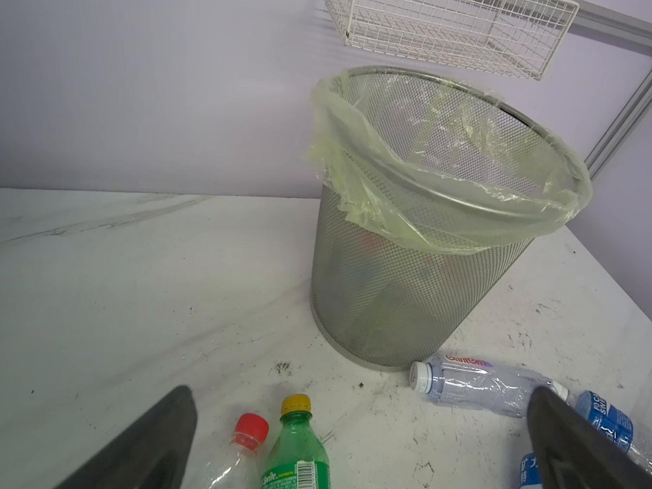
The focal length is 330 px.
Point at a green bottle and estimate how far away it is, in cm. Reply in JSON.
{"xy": [296, 478], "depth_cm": 28.0}
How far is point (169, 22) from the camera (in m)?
0.43
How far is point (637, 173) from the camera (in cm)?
72.5
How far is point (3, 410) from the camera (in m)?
0.31
